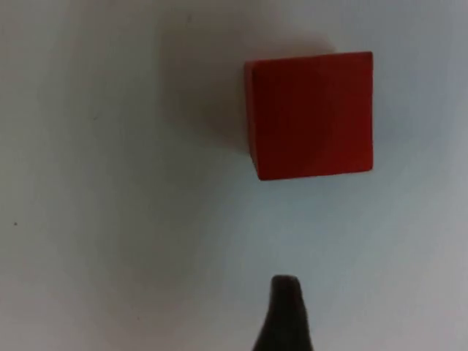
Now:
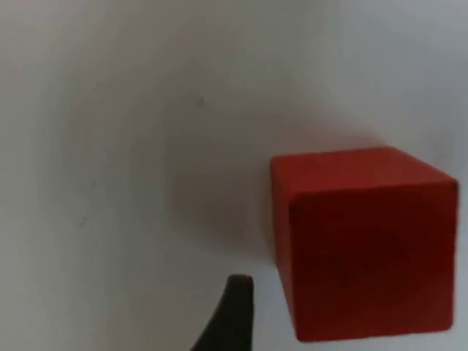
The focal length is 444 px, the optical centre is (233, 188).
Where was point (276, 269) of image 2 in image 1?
[248, 158]
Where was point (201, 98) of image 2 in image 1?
[188, 14]
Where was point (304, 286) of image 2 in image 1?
[263, 136]
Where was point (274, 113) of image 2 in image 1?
[246, 27]
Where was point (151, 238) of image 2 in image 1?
[149, 130]
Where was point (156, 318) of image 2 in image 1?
[153, 199]
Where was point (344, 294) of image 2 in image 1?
[292, 142]
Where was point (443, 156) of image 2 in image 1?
[377, 64]
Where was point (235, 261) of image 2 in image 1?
[216, 151]
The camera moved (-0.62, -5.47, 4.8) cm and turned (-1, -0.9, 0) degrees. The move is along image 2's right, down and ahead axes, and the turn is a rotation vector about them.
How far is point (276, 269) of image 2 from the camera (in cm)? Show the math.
Match in image 1: (248, 158)
Lens distortion: small
With the camera's turn undone = (248, 158) rotated by (1, 0.9, 0) degrees = (255, 150)
Disparity in y = 150 - 269 = -119 px
Pixels from centre = 150 - 188 = -38 px
Depth = (focal length * move down - pixels from centre * move ahead) / disparity = (444 * (-5.47) - (-38) * 4.8) / (-119) = (-2428.68 - (-182.4)) / (-119) = -2246.28 / (-119) = 18.9 cm
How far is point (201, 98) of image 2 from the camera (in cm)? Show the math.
Match in image 1: (188, 14)
Lens distortion: small
With the camera's turn undone = (188, 14) rotated by (1, 0.9, 0) degrees = (195, 5)
Disparity in y = 5 - 98 = -93 px
Pixels from centre = 5 - 188 = -183 px
Depth = (focal length * move down - pixels from centre * move ahead) / disparity = (444 * (-5.47) - (-183) * 4.8) / (-93) = (-2428.68 - (-878.4)) / (-93) = -1550.28 / (-93) = 16.7 cm
